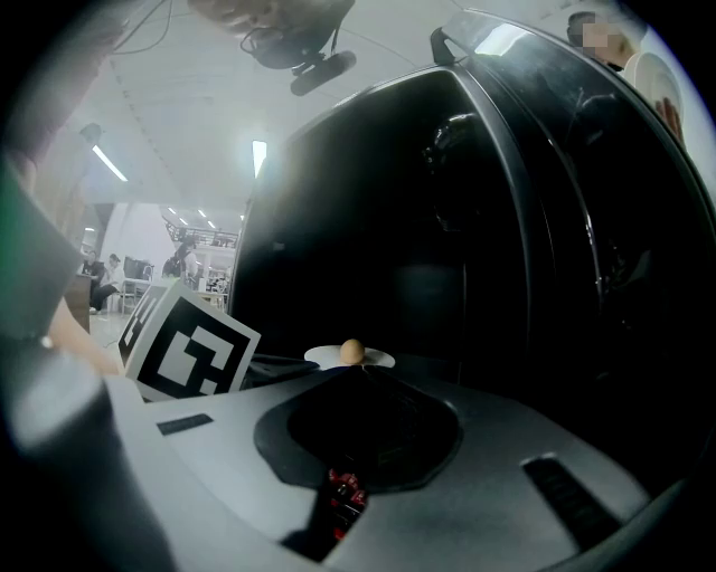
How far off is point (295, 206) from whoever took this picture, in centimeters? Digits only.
29
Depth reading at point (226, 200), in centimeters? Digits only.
268
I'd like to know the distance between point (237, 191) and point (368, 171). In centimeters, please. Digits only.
360
